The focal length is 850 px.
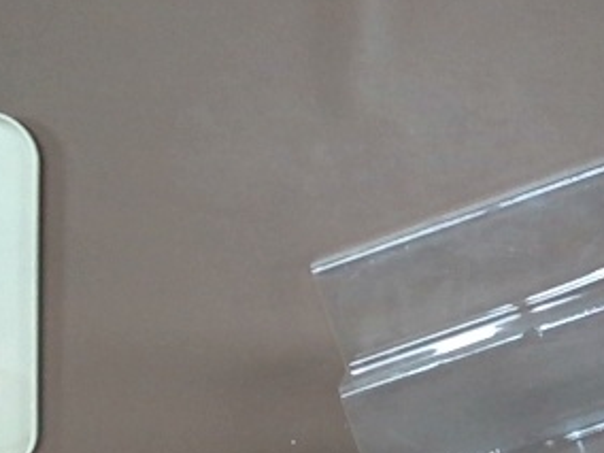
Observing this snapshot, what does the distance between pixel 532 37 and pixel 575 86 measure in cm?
4.2

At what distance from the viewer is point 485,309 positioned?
55.9 centimetres

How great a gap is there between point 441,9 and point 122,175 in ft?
0.80

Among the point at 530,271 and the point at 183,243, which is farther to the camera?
the point at 183,243

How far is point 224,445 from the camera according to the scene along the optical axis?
1.969 feet

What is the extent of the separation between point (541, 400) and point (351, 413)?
131 millimetres

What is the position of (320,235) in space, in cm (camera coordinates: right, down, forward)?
(1.3, 0.6, 58.2)

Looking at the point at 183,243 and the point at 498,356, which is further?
the point at 183,243

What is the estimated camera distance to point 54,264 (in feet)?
2.03

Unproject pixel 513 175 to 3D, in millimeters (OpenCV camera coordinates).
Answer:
(141, -34, 557)

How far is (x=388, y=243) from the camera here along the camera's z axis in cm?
57.1

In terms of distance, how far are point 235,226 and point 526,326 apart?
0.21 meters

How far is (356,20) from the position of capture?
57.3cm

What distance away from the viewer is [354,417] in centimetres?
57.9

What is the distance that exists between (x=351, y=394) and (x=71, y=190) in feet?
0.79

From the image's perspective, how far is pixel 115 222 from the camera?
608mm

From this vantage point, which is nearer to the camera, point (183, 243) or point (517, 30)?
point (517, 30)

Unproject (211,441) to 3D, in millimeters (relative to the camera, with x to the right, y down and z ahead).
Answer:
(-65, 153, 602)

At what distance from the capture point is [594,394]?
55.3 cm

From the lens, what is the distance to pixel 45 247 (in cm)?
61.8

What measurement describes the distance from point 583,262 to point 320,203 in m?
0.18
